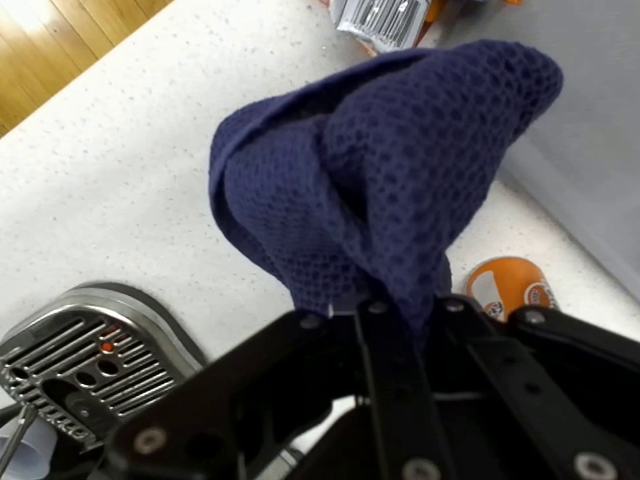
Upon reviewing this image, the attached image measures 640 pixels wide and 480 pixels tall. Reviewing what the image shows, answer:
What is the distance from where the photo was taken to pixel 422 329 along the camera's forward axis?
13.2 cm

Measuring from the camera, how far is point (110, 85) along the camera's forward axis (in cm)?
32.6

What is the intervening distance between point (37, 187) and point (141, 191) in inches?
3.42

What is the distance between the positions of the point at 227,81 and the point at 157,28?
5.4cm

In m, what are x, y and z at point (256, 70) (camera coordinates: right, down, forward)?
(-0.041, -0.110, 0.311)

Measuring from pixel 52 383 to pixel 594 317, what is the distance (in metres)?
0.468

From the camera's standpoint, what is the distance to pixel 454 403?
0.096 meters

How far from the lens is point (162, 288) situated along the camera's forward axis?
0.420 m

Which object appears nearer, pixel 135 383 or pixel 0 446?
pixel 135 383

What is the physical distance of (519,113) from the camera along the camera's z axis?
15.1cm

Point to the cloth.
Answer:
(282, 193)

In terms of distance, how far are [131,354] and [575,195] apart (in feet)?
1.182

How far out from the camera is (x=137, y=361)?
410 mm

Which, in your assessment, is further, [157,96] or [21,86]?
[21,86]

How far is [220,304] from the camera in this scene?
1.386 ft

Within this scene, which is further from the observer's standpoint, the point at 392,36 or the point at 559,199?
the point at 559,199

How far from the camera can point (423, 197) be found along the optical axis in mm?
126

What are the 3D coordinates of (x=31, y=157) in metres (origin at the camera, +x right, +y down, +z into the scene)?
(-0.221, -0.063, 0.363)
